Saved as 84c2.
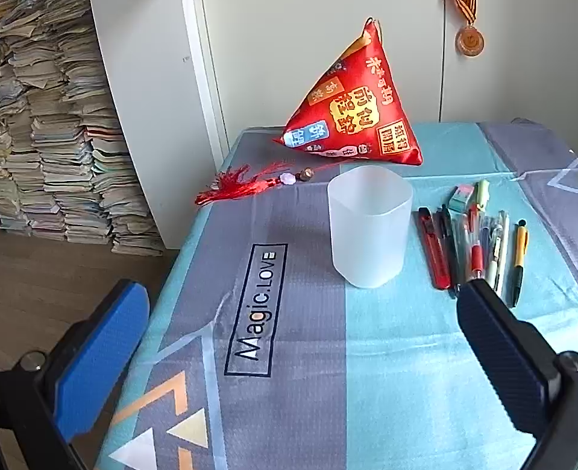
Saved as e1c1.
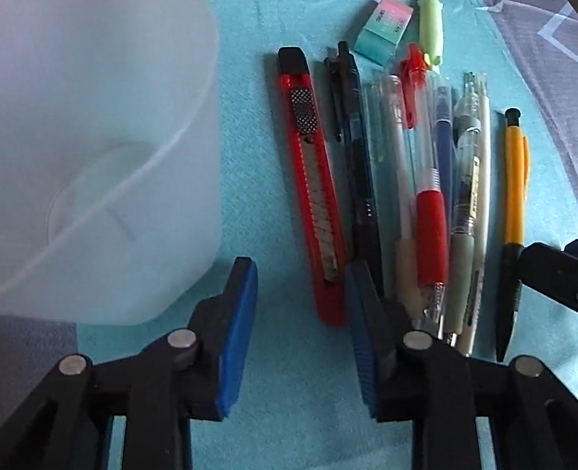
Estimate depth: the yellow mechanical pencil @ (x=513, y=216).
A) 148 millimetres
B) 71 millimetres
A
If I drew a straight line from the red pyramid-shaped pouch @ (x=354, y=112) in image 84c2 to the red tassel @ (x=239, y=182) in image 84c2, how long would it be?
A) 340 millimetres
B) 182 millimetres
B
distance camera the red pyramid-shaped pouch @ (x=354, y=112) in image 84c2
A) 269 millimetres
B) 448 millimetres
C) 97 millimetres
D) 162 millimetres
B
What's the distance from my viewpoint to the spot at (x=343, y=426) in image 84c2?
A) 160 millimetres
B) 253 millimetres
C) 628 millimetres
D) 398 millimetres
B
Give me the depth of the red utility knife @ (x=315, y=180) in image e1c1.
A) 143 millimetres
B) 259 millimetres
A
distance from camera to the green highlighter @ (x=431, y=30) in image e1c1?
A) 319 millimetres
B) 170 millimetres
B
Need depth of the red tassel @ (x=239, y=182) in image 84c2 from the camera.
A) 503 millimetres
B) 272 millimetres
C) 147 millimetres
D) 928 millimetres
A
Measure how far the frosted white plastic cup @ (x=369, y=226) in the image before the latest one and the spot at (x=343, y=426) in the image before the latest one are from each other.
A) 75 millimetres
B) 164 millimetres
B
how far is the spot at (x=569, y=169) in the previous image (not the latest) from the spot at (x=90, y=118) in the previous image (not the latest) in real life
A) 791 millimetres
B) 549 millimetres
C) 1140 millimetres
C
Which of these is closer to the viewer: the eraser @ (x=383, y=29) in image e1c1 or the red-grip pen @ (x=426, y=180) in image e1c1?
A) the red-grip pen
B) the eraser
A
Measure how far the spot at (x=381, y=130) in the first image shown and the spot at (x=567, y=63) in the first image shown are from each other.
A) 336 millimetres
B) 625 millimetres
B
